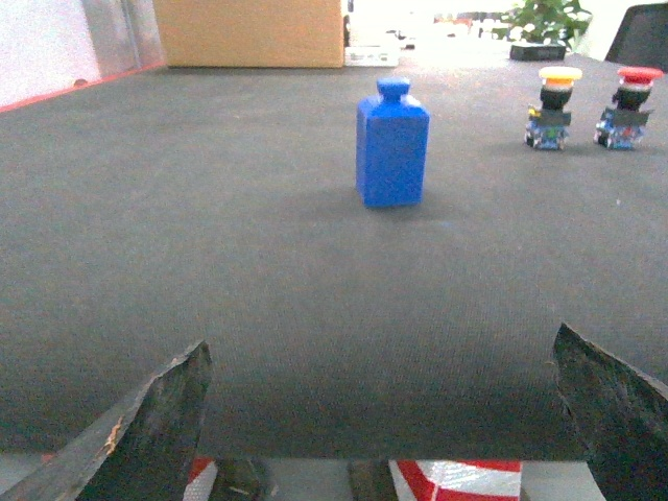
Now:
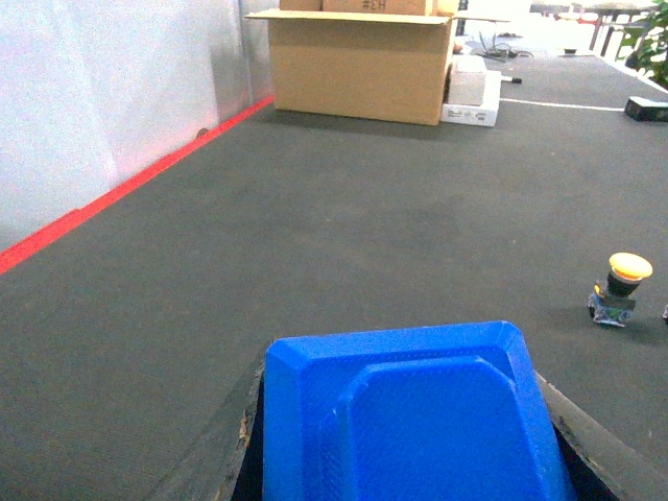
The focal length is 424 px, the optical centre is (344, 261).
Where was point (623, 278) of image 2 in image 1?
[556, 86]
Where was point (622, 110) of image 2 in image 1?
[507, 56]
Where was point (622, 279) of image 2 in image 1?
[555, 88]
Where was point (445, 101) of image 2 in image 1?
[346, 45]
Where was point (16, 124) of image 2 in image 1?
out of view
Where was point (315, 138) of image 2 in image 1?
[214, 78]
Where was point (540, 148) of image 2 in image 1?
[443, 74]
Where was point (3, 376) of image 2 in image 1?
out of view
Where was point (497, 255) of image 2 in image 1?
hidden
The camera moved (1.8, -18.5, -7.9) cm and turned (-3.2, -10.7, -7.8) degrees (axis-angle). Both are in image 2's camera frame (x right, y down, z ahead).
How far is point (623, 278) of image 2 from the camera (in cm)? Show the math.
Same point in image 1: (556, 86)
Lens distortion: small
Without the rotation = (556, 86) rotated by (3.2, 10.7, 7.8) degrees = (702, 74)
Shift in y = 74 − 278 = -204 px
Pixels from centre = 74 − 261 = -187 px
Depth = (focal length × move down − pixels from centre × move ahead) / shift = (424 × (-18.5) − (-187) × (-7.9)) / (-204) = (-7844 − 1477.3) / (-204) = -9321.3 / (-204) = 45.7 cm
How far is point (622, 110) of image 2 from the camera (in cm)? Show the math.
Same point in image 1: (507, 56)
Lens distortion: small
Without the rotation = (507, 56) rotated by (3.2, 10.7, 7.8) degrees = (646, 36)
Shift in y = 36 − 110 = -74 px
Pixels from centre = 36 − 261 = -225 px
Depth = (focal length × move down − pixels from centre × move ahead) / shift = (424 × (-18.5) − (-225) × (-7.9)) / (-74) = (-7844 − 1777.5) / (-74) = -9621.5 / (-74) = 130.0 cm
